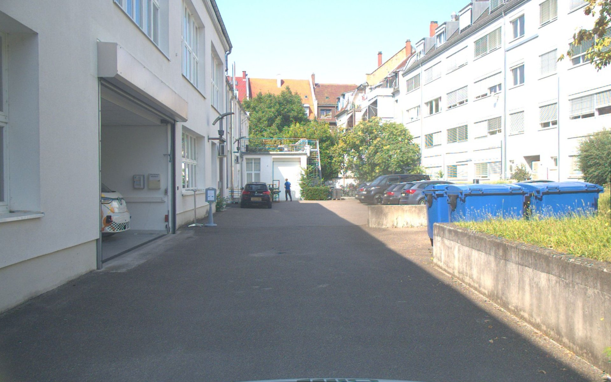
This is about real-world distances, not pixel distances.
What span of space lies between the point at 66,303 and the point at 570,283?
601cm

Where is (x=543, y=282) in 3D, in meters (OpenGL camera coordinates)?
(2.39, -0.93, -5.27)

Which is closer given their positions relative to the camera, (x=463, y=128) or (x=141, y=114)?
(x=141, y=114)

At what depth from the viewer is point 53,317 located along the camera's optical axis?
20.2 feet

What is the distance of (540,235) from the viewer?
6225 mm

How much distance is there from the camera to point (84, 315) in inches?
244

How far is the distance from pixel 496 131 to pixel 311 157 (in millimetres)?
22300

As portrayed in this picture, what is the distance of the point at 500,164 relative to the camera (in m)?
37.2

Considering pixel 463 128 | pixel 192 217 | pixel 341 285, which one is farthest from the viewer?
pixel 463 128

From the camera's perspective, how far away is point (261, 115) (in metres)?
74.7

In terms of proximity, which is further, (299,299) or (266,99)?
(266,99)

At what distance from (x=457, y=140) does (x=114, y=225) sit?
119 ft

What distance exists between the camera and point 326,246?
12395mm

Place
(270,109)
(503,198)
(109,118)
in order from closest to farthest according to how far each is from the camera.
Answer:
(503,198), (109,118), (270,109)

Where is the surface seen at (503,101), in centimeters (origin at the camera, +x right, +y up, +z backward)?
(1371, 587, -3645)

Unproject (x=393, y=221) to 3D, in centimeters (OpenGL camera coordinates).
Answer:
(259, -100, -1599)

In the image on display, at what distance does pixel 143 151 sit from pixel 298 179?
3067 cm

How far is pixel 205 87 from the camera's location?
68.8ft

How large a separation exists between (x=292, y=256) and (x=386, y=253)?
2019 millimetres

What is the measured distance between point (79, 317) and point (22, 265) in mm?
913

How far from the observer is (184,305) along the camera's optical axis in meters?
6.68

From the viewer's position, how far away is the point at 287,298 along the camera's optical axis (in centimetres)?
695

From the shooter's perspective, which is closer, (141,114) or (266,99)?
(141,114)
